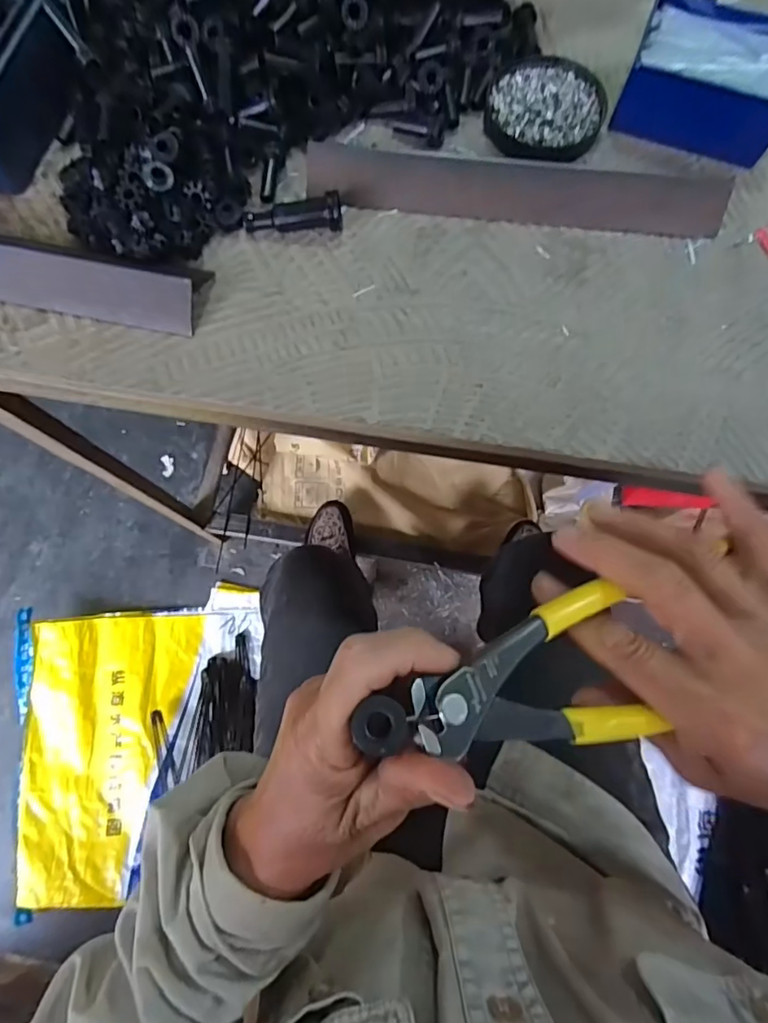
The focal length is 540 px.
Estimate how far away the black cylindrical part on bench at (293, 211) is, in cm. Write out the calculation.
Opposite edges: (244, 213), (342, 211)
Actual size ≈ 6.6 cm
Apparent size = sqrt((342 - 244)^2 + (213 - 211)^2) = 98 px
Distance = focal length * actual size / apparent size = 540 * 6.6 / 98 = 36.4 cm
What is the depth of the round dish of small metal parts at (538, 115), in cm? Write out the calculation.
Opposite edges: (484, 109), (607, 109)
Actual size ≈ 8.9 cm
Apparent size = 607 - 484 = 123 px
Distance = focal length * actual size / apparent size = 540 * 8.9 / 123 = 39.1 cm
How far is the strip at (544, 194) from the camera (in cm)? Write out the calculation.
Opposite edges: (306, 173), (727, 208)
Actual size ≈ 28.5 cm
Apparent size = sqrt((727 - 306)^2 + (208 - 173)^2) = 422 px
Distance = focal length * actual size / apparent size = 540 * 28.5 / 422 = 36.5 cm
